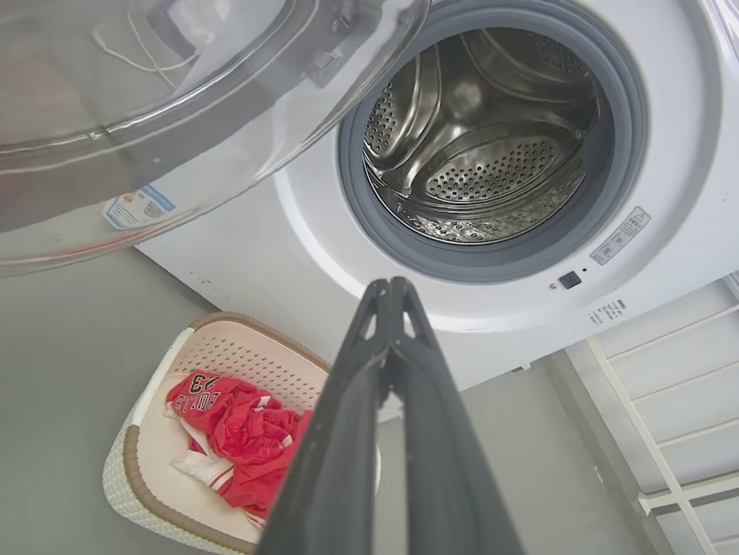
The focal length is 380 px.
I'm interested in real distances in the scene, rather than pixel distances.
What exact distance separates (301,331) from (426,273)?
23.4cm

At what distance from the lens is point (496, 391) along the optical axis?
124.8 centimetres

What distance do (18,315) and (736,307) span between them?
2236 millimetres

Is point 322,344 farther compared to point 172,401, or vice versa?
point 322,344

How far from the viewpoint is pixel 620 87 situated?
358 mm

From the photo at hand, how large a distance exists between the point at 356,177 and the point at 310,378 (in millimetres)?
311

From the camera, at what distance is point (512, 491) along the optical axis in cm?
102.6

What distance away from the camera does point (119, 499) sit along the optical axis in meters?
0.370

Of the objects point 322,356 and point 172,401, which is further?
point 322,356

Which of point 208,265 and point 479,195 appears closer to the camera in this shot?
point 208,265

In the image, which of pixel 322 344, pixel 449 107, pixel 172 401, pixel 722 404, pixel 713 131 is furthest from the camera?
pixel 722 404

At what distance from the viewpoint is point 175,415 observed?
52.5 cm

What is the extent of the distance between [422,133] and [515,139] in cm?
19.8

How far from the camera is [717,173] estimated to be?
37.4 cm

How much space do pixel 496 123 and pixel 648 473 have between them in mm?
2036

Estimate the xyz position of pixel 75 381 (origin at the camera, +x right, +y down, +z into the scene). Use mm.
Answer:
(-361, 127, 483)

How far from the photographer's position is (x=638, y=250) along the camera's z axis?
45.9cm

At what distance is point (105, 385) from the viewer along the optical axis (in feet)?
1.653

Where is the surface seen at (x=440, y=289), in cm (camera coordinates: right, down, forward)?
(10.5, 1.8, 55.8)

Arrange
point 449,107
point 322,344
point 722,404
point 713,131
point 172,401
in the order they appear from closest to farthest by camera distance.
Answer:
1. point 713,131
2. point 172,401
3. point 322,344
4. point 449,107
5. point 722,404

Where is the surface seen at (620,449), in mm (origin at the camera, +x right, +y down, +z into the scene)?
(1290, 893, 1862)

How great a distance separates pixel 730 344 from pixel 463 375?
171.6 cm

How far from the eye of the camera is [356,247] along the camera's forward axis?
0.540m
